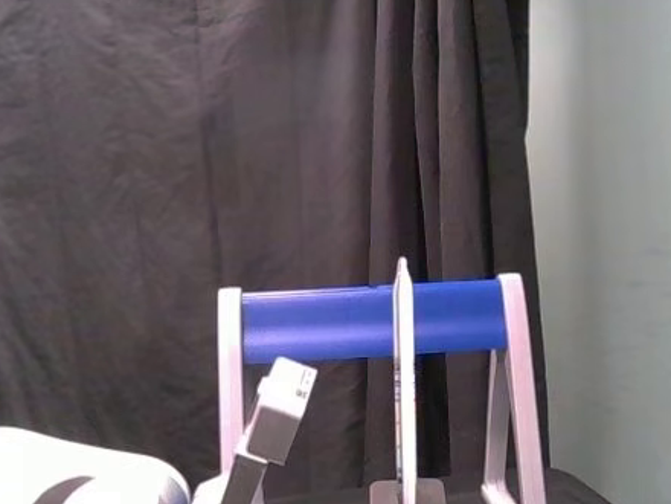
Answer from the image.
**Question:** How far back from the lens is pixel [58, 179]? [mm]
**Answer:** 1371

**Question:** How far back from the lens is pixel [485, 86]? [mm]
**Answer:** 937

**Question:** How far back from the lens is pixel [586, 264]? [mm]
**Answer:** 1187

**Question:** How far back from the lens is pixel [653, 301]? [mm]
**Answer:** 985

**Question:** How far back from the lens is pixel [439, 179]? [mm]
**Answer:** 1007

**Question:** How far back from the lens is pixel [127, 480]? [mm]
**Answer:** 403

